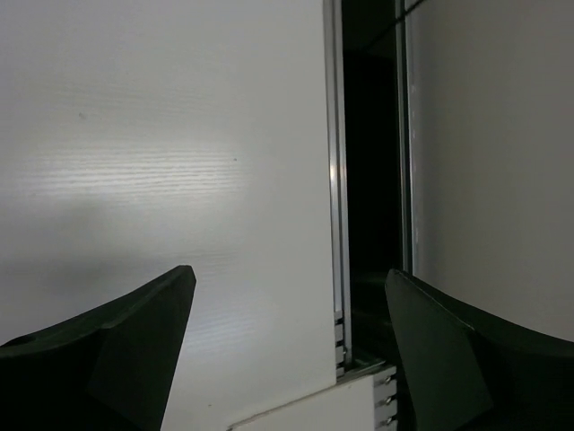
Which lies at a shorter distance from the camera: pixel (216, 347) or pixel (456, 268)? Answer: Pixel (216, 347)
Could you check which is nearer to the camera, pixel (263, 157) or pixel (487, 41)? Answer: Pixel (263, 157)
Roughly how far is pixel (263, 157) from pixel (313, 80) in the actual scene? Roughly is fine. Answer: 11 cm
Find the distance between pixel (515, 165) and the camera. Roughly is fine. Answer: 45 cm
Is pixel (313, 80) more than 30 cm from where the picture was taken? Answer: Yep
